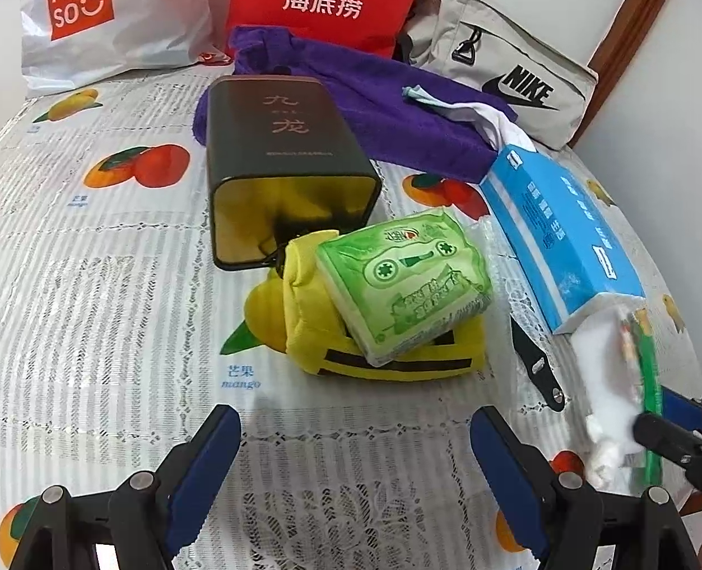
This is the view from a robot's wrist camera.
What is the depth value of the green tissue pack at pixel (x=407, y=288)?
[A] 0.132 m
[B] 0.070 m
A
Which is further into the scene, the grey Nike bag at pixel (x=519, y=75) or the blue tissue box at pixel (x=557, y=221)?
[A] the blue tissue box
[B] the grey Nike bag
B
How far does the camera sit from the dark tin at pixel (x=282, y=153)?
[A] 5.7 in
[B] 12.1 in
A
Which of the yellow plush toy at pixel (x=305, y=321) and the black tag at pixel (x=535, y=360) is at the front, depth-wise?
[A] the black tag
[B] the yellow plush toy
B
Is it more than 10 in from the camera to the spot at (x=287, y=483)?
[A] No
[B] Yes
A
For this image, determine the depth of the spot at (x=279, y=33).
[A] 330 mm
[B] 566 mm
A
